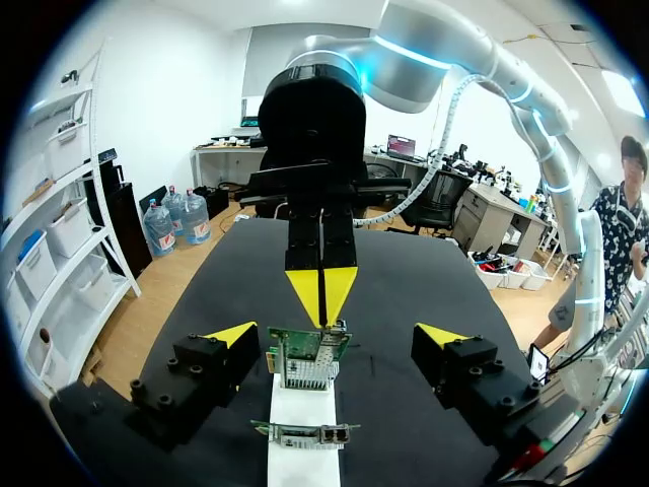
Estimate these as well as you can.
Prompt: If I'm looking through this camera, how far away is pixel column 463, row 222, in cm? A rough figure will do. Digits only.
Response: 179

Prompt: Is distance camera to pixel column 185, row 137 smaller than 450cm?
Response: yep

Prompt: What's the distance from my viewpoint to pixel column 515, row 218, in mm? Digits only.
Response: 1691

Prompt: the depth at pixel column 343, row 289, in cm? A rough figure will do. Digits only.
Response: 14

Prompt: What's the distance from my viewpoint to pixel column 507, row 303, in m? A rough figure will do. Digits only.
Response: 1.44

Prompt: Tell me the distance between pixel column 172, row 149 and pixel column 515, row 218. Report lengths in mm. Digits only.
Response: 3858

